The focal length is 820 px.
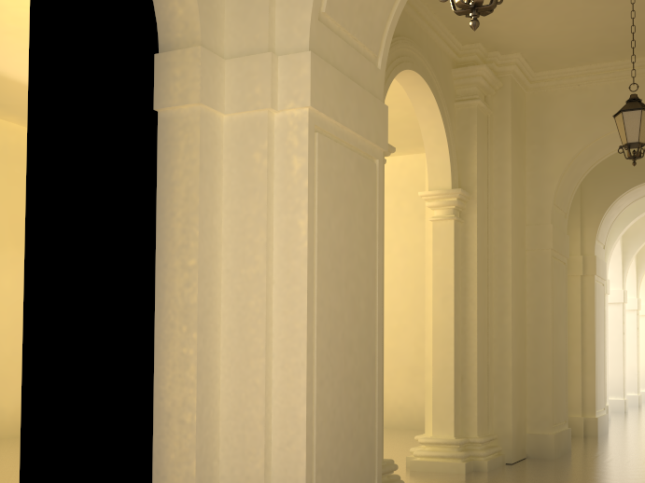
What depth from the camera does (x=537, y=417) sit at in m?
13.5

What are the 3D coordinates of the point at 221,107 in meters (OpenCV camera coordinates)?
(-0.77, -1.02, 6.53)

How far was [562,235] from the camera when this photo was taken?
14.5 meters

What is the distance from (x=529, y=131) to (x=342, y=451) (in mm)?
9211

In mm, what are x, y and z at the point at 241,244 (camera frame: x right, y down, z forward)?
(-619, 33, 6376)

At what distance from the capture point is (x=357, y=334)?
22.6 feet

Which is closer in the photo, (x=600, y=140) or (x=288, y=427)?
(x=288, y=427)

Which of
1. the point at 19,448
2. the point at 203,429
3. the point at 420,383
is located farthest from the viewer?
the point at 420,383

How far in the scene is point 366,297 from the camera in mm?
7086

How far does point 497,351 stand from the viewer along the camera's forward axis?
1297cm

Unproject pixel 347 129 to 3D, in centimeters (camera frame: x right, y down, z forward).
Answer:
(22, -92, 691)

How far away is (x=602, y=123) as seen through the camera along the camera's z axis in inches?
538

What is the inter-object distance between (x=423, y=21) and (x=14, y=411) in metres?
11.9

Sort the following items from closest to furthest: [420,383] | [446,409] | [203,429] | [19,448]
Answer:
[203,429], [446,409], [19,448], [420,383]

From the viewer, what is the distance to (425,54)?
11766 mm

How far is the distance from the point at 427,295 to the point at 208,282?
7.06 m

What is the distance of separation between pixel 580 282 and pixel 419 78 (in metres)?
8.16

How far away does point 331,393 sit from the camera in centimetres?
641

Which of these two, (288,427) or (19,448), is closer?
(288,427)

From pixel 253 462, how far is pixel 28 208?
7.84 ft

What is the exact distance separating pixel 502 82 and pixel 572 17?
188 centimetres

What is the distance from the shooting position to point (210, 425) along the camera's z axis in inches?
242

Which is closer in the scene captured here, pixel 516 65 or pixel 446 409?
pixel 446 409
